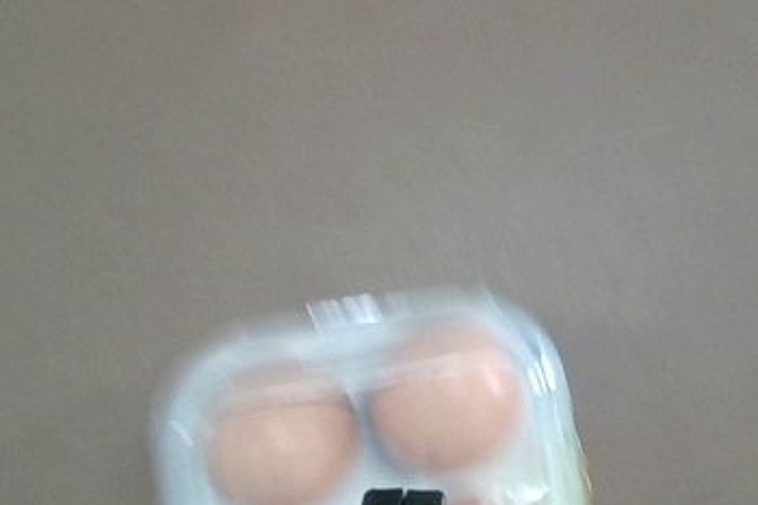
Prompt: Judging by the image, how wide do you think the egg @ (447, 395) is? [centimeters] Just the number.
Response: 4.3

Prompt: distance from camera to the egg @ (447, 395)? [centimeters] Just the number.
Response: 23.0

